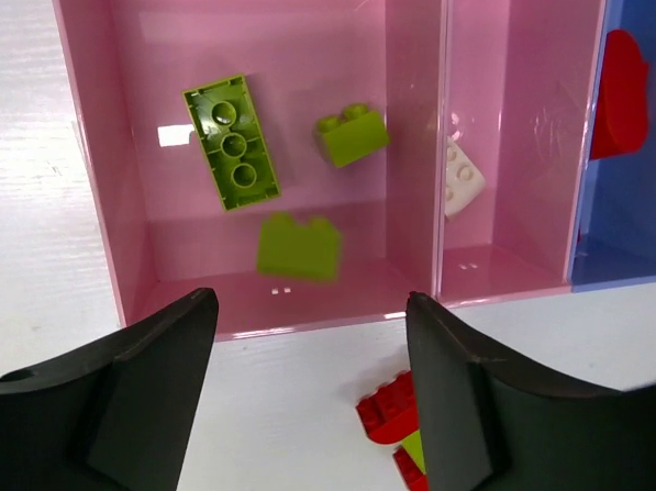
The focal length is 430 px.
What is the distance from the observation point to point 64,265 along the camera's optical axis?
0.245 metres

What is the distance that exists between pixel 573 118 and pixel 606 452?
0.204 m

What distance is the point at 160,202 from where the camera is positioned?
0.243m

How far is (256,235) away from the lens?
0.258 meters

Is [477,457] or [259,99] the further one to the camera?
[259,99]

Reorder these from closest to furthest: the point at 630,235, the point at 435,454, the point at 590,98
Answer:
the point at 435,454
the point at 590,98
the point at 630,235

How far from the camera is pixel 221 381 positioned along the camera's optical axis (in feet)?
0.934

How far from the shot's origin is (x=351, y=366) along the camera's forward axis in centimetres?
30.0

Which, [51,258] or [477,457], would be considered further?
[51,258]

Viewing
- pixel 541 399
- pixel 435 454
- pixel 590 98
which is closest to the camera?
pixel 541 399

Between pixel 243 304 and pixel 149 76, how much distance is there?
12.9cm

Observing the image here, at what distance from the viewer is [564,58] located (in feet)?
0.692

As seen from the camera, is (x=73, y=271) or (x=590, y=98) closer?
(x=590, y=98)

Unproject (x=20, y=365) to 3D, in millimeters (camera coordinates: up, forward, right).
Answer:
(-73, 256, -187)

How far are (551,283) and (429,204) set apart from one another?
8.2 centimetres

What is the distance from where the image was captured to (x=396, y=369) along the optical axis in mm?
308

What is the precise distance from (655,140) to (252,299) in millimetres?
245

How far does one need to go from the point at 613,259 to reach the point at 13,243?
34.7 centimetres

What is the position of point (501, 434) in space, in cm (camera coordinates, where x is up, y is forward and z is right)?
(-2.9, 6.6, 2.7)

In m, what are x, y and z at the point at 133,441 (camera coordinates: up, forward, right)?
(-0.041, 0.088, -0.040)

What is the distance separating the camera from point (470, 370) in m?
0.080

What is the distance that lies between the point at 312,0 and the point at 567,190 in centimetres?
16.5

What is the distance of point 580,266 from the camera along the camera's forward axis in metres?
0.248
